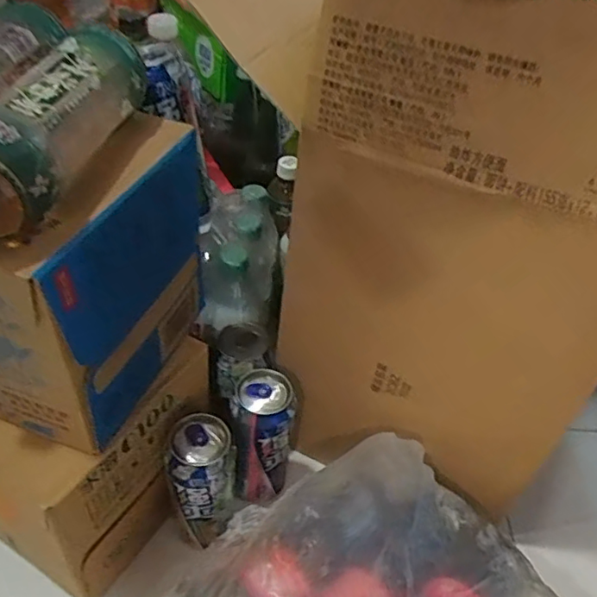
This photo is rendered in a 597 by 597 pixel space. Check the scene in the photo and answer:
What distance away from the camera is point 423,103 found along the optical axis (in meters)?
0.377

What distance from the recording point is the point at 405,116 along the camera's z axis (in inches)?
15.18

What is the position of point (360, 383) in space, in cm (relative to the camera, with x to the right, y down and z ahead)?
(5.9, 8.3, 55.8)

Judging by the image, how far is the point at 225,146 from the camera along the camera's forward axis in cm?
87.2

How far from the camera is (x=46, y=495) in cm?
40.8

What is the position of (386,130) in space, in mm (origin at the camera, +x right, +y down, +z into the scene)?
(57, -110, 397)

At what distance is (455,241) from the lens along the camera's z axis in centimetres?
45.5

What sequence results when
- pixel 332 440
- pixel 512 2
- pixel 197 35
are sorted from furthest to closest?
pixel 197 35, pixel 332 440, pixel 512 2

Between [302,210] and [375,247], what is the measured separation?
0.066 m

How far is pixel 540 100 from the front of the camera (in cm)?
35.3

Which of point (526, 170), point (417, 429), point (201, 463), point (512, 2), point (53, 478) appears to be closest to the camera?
point (512, 2)

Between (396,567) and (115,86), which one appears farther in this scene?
(396,567)

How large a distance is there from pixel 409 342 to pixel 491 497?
19.3cm

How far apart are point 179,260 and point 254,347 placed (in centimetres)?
15.2

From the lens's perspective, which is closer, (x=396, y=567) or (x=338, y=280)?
(x=396, y=567)

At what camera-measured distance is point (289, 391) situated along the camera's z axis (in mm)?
552

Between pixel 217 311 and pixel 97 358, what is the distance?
22.5 centimetres

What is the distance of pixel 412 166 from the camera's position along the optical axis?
402 millimetres

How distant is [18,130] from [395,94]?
0.226m

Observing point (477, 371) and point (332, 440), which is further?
point (332, 440)

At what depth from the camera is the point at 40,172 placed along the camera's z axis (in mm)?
309

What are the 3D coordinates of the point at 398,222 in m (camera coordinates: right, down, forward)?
(0.075, -0.057, 0.451)

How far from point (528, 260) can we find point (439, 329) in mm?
94
